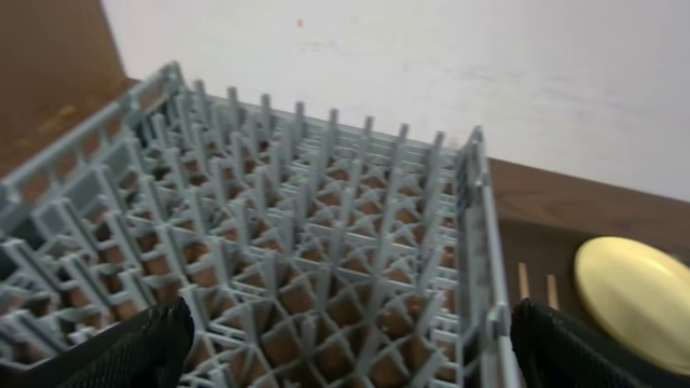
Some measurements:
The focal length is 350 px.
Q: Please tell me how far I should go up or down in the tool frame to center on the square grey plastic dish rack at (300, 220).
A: down by 15.4 centimeters
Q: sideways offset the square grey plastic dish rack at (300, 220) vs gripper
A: left by 6.1 centimeters
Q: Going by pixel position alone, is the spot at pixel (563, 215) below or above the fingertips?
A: above
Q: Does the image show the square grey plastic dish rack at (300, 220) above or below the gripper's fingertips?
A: above
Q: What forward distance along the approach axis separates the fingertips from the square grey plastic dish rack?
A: 31.7 centimeters
